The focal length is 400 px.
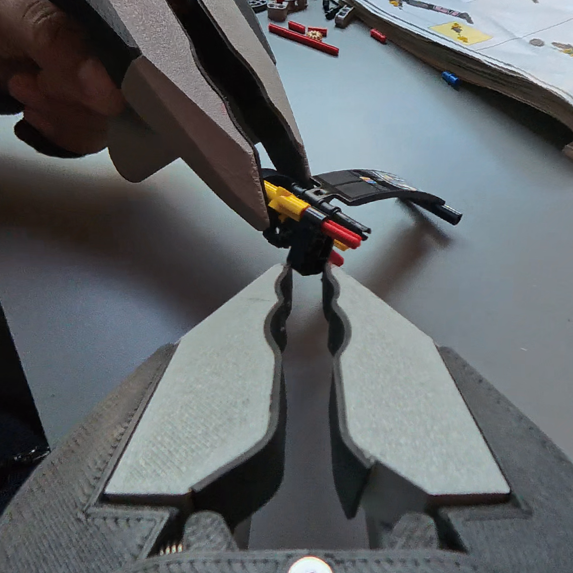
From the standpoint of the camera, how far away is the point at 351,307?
10.9 cm

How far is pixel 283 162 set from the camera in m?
0.171

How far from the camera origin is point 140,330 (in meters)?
0.192

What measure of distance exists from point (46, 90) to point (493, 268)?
22.4 centimetres

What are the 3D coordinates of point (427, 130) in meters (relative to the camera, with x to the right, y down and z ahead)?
(0.096, -0.104, 0.272)

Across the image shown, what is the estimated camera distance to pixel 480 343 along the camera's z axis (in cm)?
18.6

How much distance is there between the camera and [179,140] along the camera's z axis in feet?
0.461

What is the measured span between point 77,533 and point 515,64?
0.342 meters

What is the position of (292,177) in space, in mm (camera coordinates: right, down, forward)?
(3, -44, 168)

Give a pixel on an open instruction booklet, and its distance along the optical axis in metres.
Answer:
(556,50), 0.300 metres

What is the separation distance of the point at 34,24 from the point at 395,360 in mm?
161

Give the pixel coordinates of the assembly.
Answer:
(310,253)

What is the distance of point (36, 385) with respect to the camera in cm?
17.8

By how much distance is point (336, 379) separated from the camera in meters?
0.086

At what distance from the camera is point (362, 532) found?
5.68 inches
